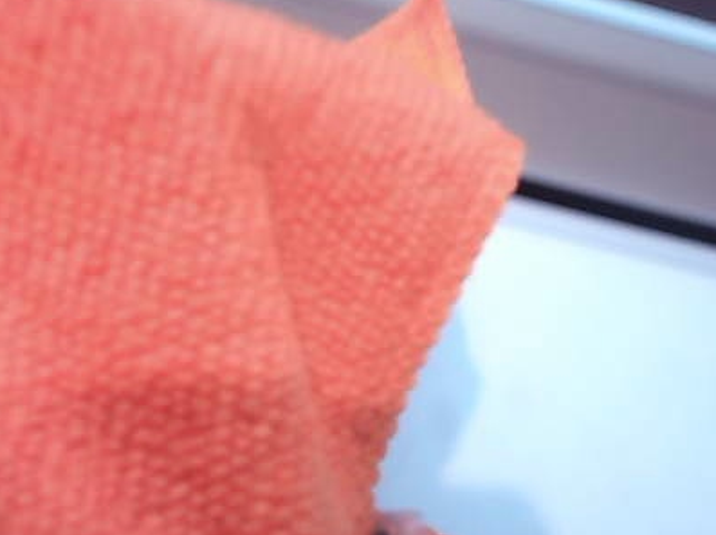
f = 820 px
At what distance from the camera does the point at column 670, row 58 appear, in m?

About 0.418m.

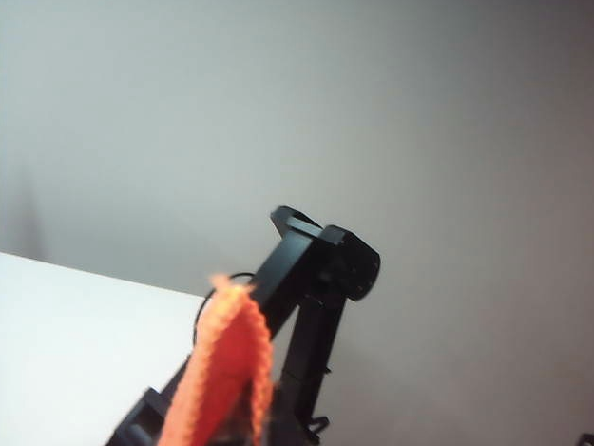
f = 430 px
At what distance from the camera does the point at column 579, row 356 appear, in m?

About 1.581m.

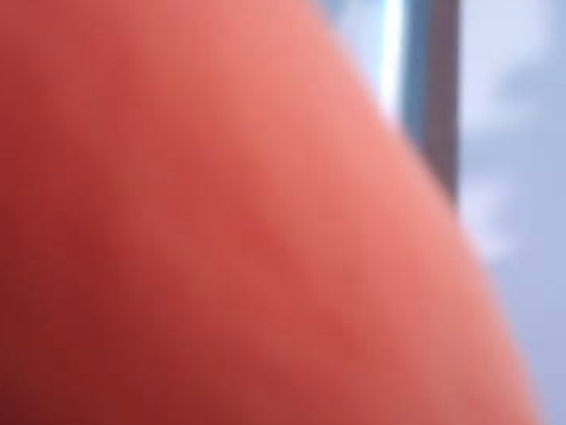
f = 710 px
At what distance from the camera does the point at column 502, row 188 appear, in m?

About 0.213m.

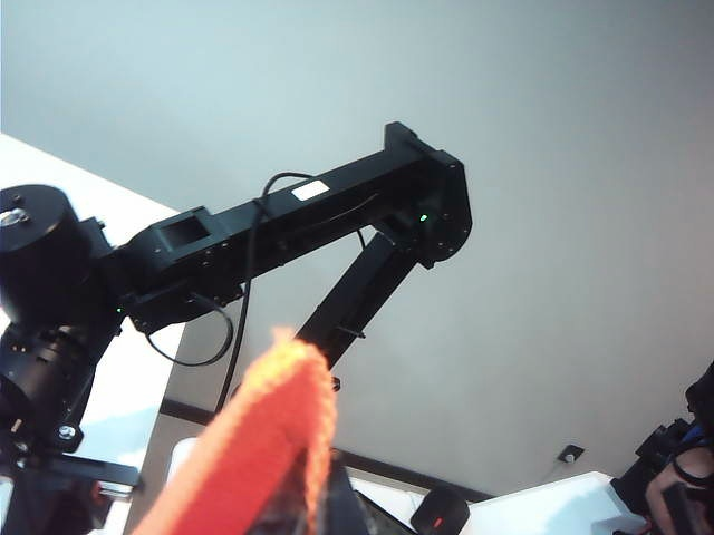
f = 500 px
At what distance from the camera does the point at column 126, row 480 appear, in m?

About 0.296m.

